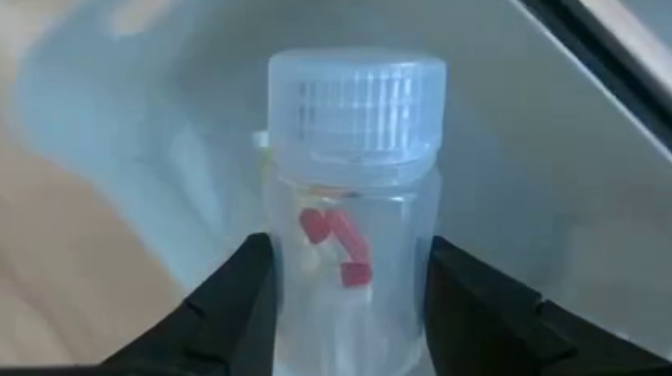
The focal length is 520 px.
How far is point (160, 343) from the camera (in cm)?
6.3
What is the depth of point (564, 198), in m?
0.206
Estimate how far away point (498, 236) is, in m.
0.217
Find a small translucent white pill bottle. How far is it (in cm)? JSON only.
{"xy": [355, 96], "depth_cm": 8.4}
